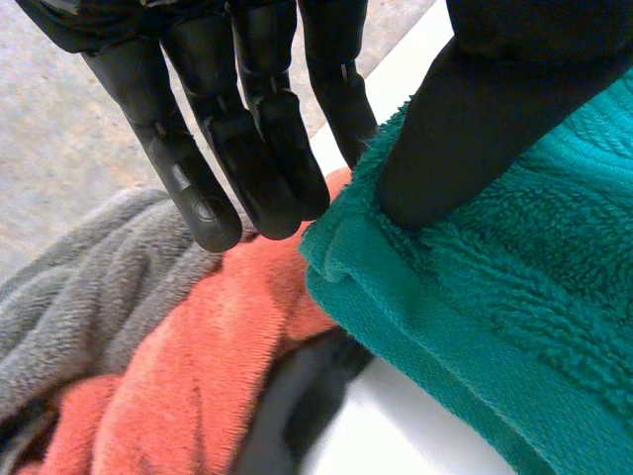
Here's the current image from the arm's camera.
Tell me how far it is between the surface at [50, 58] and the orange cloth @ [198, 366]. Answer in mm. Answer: 466
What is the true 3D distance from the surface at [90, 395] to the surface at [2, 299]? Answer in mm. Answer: 85
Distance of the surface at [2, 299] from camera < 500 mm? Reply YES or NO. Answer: YES.
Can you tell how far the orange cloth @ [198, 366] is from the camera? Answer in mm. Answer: 175
